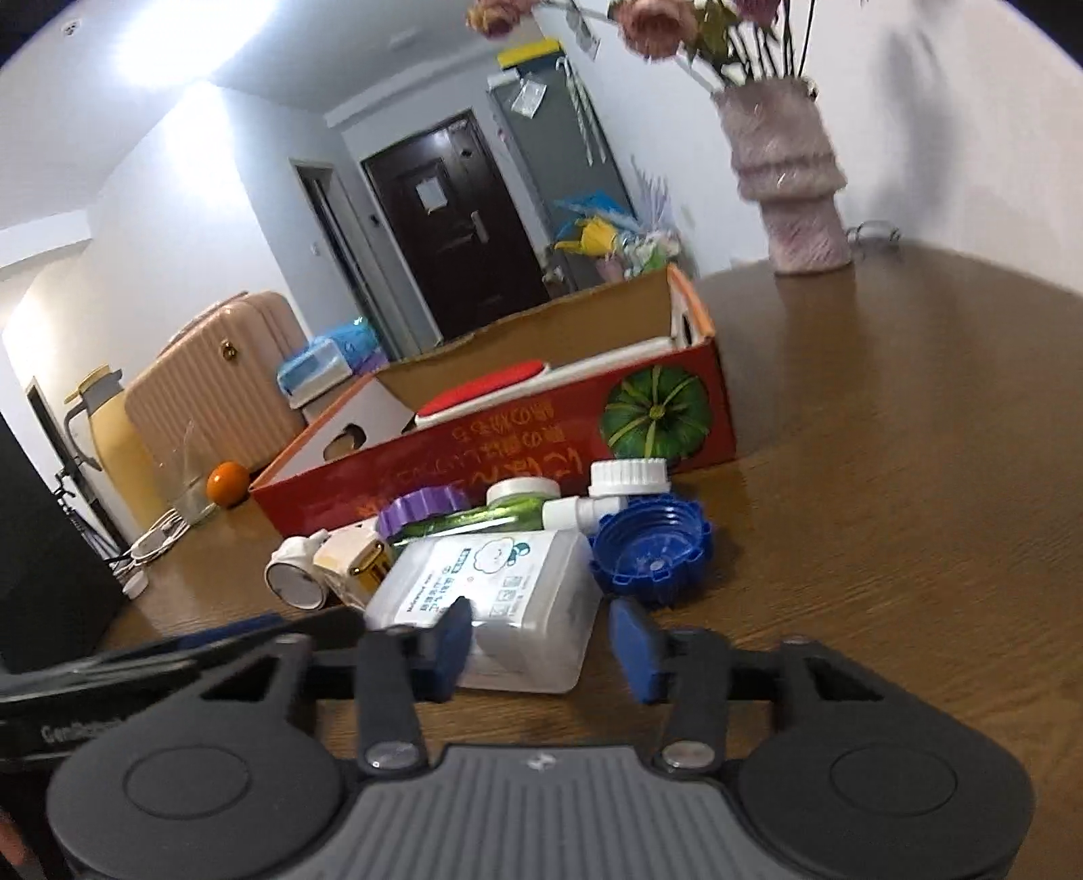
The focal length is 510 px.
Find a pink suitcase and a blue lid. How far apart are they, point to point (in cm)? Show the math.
Pink suitcase: at (210, 380), depth ~ 56.5 cm
Blue lid: at (654, 549), depth ~ 20.7 cm
Difference across the image ~ 52.9 cm
Depth difference = 56.5 - 20.7 = 35.8 cm
Distance = sqrt(difference across the image**2 + depth difference**2) = sqrt(52.9**2 + 35.8**2) = 63.9 cm
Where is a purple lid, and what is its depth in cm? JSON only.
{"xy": [424, 508], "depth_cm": 25.8}
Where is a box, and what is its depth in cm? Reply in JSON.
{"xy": [542, 434], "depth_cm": 26.5}
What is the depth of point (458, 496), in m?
0.270
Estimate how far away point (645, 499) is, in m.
0.233
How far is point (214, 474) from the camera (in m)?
0.568
